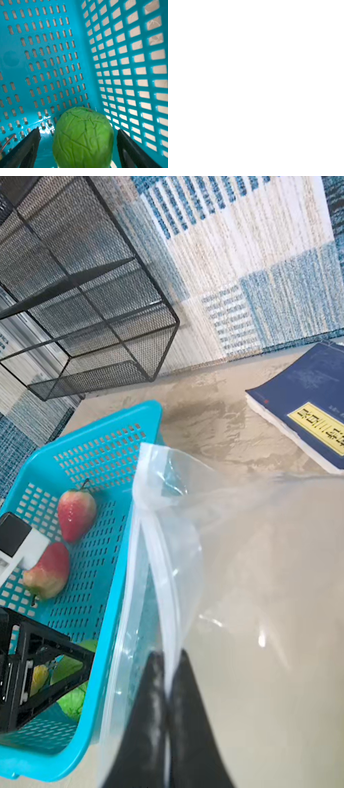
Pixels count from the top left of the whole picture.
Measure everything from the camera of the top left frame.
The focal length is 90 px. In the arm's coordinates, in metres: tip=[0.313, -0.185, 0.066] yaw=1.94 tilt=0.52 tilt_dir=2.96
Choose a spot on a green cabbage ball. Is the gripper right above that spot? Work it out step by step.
Green cabbage ball: pixel (82, 138)
Where the gripper would land: (77, 135)
Gap right in the image: about 0.001 m
Gap up in the image: about 0.004 m
Image right, in the arm's axes = (cos(yaw), sin(yaw)) = (cos(1.94), sin(1.94)) = (-0.361, 0.933)
Image up, in the arm's axes = (-sin(yaw), cos(yaw)) = (-0.933, -0.361)
Move = gap right * image right + gap up * image up = 0.001 * (-0.361, 0.933) + 0.004 * (-0.933, -0.361) = (-0.004, -0.001) m
New position = tip + move = (0.313, -0.185) + (-0.004, -0.001) = (0.309, -0.186) m
Length of the move = sqrt((-0.004)^2 + (-0.001)^2) = 0.004 m
Lined up (within 0.02 m)? 0.004 < 0.02, so yes
